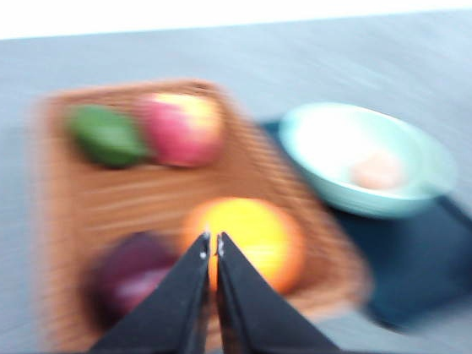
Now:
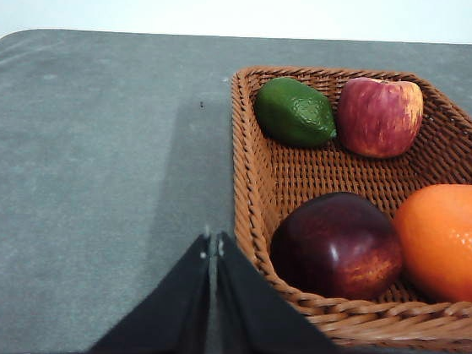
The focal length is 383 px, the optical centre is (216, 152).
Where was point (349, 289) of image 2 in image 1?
hidden
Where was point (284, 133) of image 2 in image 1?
[96, 160]
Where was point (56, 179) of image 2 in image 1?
out of view
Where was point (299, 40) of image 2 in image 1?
[120, 33]
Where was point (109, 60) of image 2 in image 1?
out of view
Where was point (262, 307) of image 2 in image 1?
on the gripper
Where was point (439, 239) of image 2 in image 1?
hidden
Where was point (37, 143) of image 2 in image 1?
out of view
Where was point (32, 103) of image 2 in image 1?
out of view
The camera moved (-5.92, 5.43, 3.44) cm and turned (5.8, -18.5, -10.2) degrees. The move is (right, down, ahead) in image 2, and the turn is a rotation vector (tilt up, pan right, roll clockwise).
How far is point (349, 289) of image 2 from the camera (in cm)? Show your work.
Match in image 1: hidden, so can't triangulate
Depth ≈ 19.0 cm
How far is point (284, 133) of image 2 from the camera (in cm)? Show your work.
Match in image 1: (96, 160)
Lens distortion: small
With the camera's turn undone = (96, 160) rotated by (-5.8, 18.5, 10.2) degrees = (220, 188)
Parallax in x = 220 − 284 = -64 px
Pixels from centre = 220 − 216 = 4 px
Depth = (focal length × move right − pixels from centre × move ahead) / parallax = (383 × (-5.92) − 4 × 3.44) / (-64) = (-2267.36 − 13.76) / (-64) = -2281.12 / (-64) = 35.6 cm
